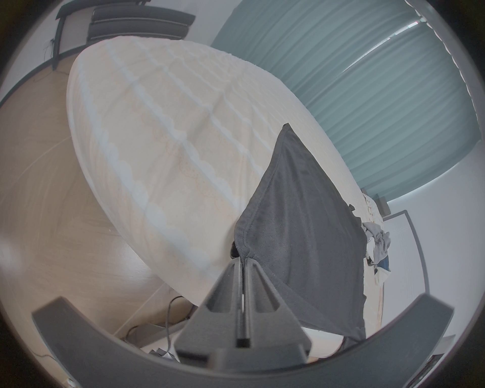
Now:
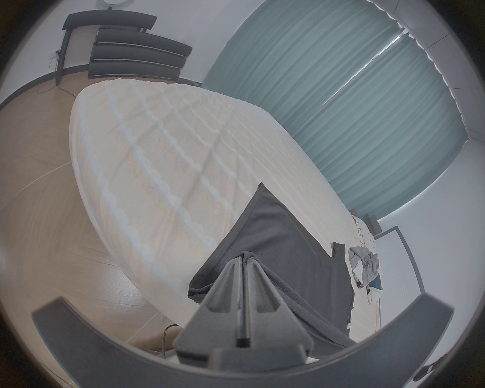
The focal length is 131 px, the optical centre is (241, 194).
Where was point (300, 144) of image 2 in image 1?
[312, 114]
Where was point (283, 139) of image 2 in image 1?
[296, 105]
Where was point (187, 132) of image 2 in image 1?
[195, 78]
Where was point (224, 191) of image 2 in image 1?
[238, 134]
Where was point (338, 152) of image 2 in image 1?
[352, 126]
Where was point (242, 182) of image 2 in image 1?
[258, 131]
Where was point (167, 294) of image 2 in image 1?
[164, 250]
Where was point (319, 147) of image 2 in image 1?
[332, 120]
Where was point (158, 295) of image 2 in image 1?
[151, 252]
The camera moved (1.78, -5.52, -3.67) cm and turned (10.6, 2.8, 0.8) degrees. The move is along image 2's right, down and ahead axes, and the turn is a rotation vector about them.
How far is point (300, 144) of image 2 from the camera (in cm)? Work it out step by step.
Same point in image 1: (312, 114)
Lens distortion: too large to triangulate
Depth ≈ 144.3 cm
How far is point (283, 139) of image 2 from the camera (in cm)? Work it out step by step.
Same point in image 1: (296, 105)
Lens distortion: too large to triangulate
Depth ≈ 88.3 cm
